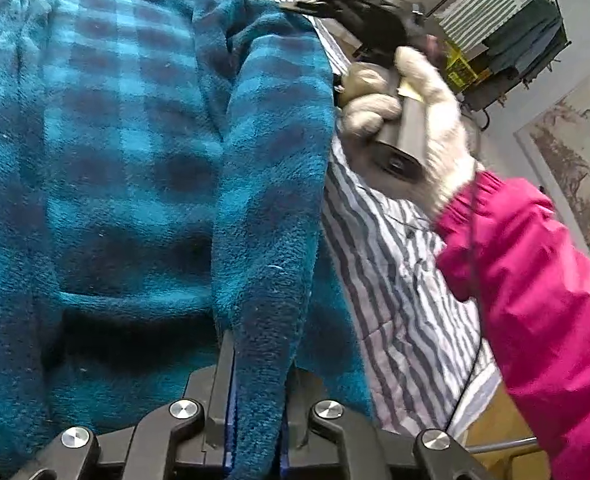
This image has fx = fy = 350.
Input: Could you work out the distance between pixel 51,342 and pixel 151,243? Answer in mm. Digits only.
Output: 68
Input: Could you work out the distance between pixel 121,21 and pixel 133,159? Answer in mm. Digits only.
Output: 164
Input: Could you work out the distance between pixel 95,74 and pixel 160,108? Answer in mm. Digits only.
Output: 52
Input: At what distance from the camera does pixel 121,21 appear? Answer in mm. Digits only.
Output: 228
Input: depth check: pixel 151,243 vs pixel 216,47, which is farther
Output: pixel 216,47
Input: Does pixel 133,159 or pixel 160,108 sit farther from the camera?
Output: pixel 160,108
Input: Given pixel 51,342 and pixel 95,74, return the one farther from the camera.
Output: pixel 95,74
